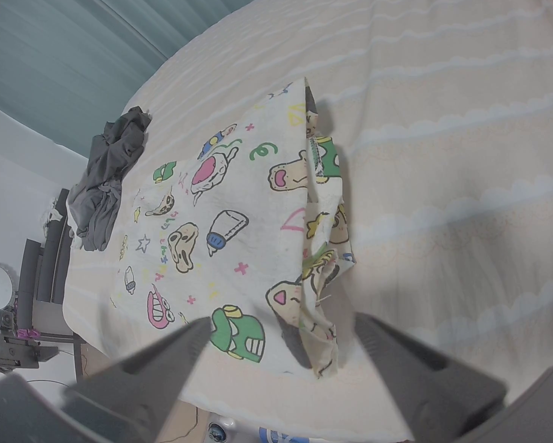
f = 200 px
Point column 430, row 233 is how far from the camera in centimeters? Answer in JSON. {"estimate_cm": 11.1}
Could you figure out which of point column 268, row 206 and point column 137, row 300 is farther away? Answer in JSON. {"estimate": "point column 137, row 300"}
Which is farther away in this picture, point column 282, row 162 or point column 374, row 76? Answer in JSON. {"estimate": "point column 374, row 76"}
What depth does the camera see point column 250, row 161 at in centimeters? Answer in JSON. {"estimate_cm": 14.4}
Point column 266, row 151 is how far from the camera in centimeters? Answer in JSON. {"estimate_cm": 14.4}
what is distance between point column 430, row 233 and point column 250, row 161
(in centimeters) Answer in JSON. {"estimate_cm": 13.9}
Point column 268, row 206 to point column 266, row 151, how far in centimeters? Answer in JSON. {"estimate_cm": 4.6}
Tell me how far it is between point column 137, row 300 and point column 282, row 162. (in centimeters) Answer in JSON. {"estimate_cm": 22.2}
